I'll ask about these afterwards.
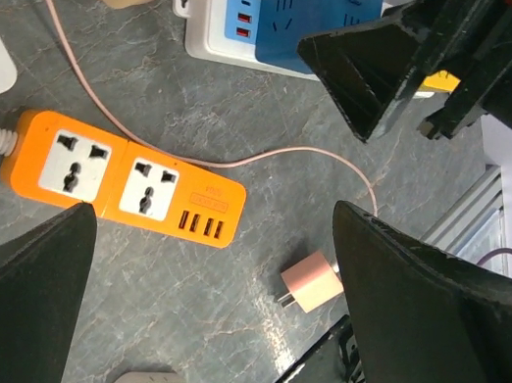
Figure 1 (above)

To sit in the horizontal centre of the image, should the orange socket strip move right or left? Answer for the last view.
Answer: Right.
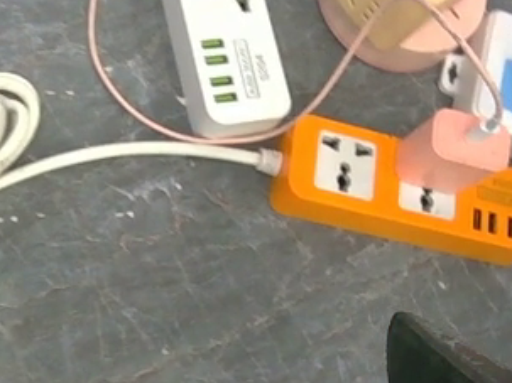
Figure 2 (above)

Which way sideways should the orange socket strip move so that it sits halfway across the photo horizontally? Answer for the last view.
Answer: Left.
